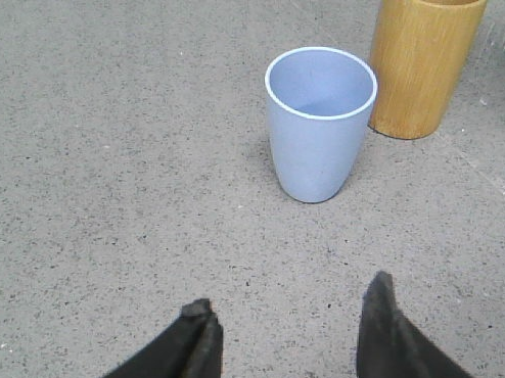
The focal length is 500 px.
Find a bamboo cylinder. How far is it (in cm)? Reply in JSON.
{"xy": [421, 66], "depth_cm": 40.9}
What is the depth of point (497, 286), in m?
0.382
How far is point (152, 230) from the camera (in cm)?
39.6
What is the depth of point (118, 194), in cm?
41.5
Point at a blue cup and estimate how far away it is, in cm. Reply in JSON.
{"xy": [319, 123], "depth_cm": 32.8}
